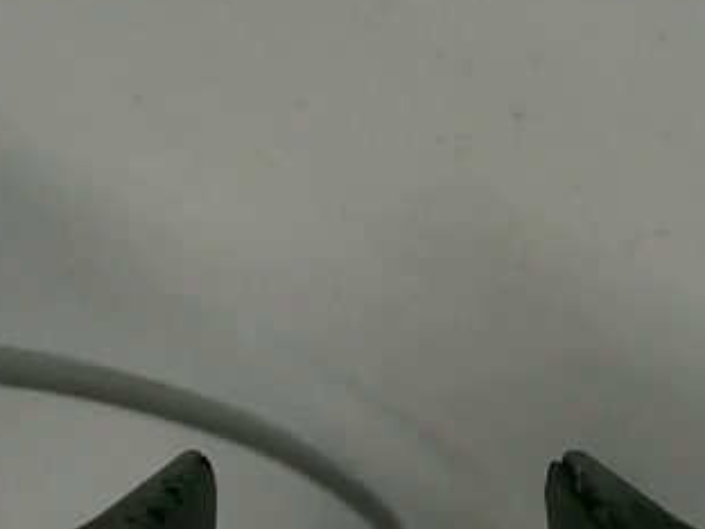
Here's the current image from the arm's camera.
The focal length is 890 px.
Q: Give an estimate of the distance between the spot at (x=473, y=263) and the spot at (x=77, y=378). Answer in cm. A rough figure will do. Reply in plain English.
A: The Euclidean distance from the spot at (x=473, y=263) to the spot at (x=77, y=378) measures 12 centimetres.
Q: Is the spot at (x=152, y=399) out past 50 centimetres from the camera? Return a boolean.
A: false
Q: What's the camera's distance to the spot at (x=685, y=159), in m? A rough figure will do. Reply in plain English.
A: Seen from the camera, the spot at (x=685, y=159) lies at a depth of 0.20 metres.
